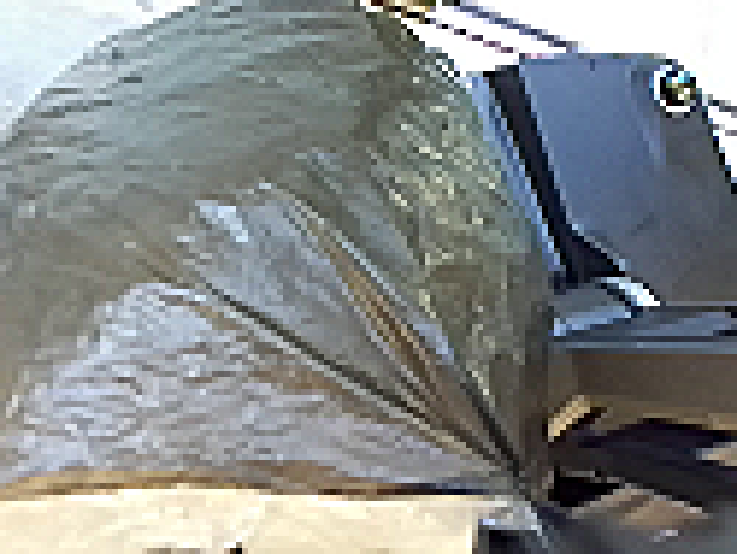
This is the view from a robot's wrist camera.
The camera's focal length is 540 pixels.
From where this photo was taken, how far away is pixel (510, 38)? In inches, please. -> 33.8 inches
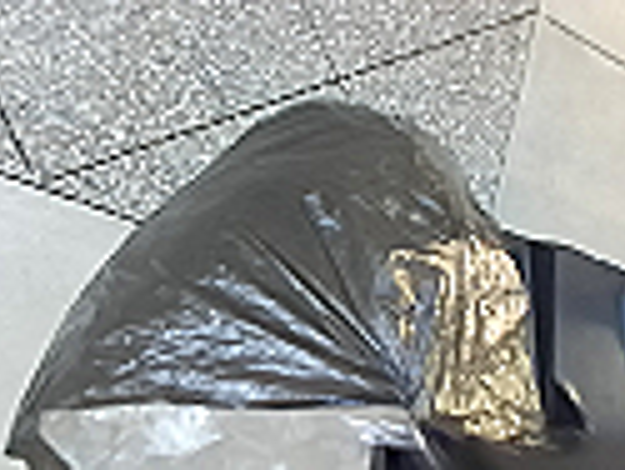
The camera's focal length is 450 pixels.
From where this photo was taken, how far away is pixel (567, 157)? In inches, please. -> 41.7 inches
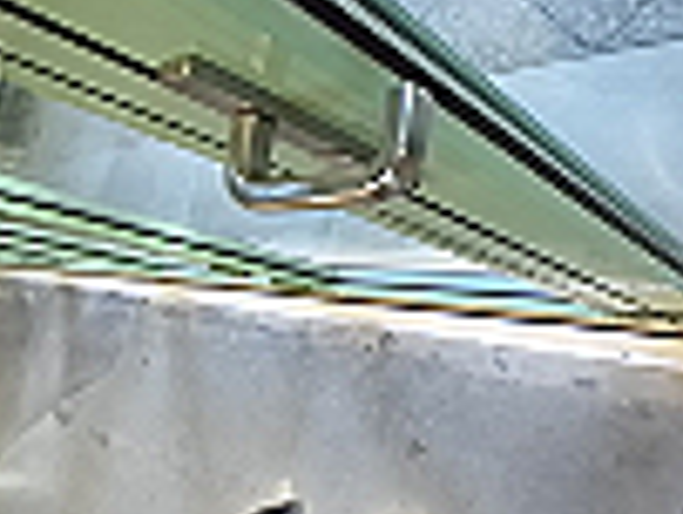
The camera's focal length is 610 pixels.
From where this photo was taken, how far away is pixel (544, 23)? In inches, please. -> 56.7 inches
